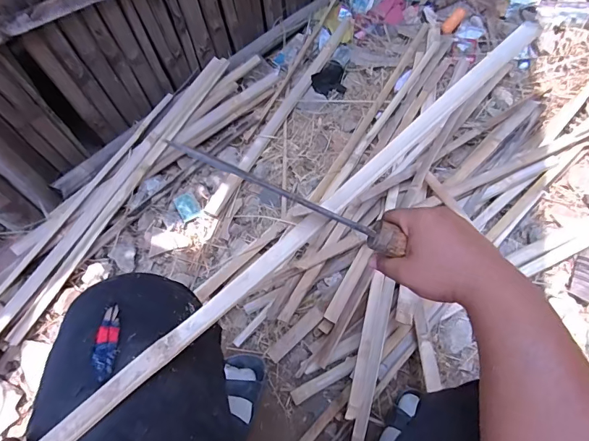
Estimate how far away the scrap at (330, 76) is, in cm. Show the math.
Edges: (328, 62), (328, 98)
True span ≈ 9.8 cm
Span in pixels = 98 − 62 = 36 px
Focal length ≈ 410 px
Distance from the camera = focal length × true span ÷ span in pixels = 410 × 9.8 ÷ 36 = 111.6 cm
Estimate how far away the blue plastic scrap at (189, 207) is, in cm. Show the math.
Edges: (181, 194), (194, 218)
True span ≈ 6.3 cm
Span in pixels = √((194 − 181)² + (218 − 194)²) = 27 px
Distance from the camera = focal length × true span ÷ span in pixels = 410 × 6.3 ÷ 27 = 95.7 cm
